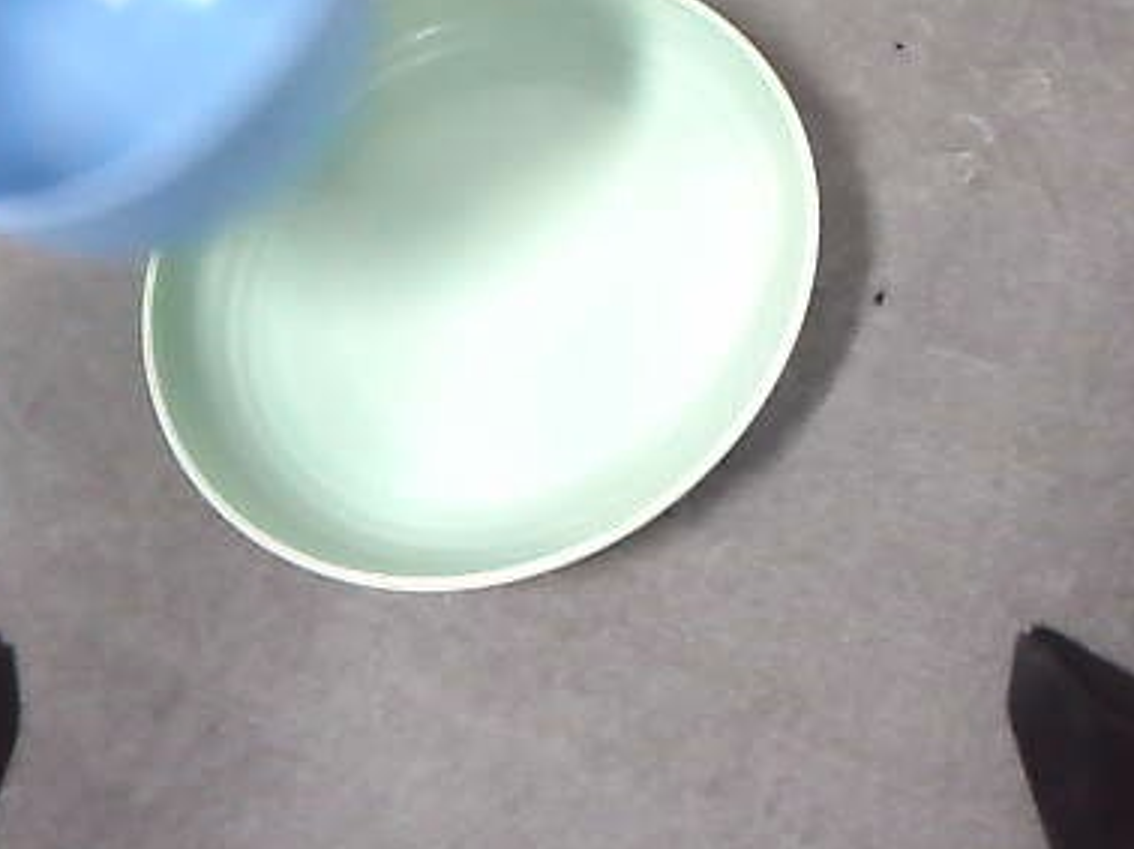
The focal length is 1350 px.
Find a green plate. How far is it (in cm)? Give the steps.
Position in the image: (451, 367)
Edges: (274, 551), (727, 22)
Size in pixels = √((727 - 274)² + (551 - 22)²) = 696 px
Physical size ≈ 19.5 cm
Distance = focal length · physical size / size in pixels = 1350 · 19.5 / 696 = 37.8 cm
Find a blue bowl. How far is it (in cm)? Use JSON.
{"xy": [118, 97], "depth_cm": 40.2}
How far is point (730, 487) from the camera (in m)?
0.36
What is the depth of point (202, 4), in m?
0.40
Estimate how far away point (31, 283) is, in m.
0.45
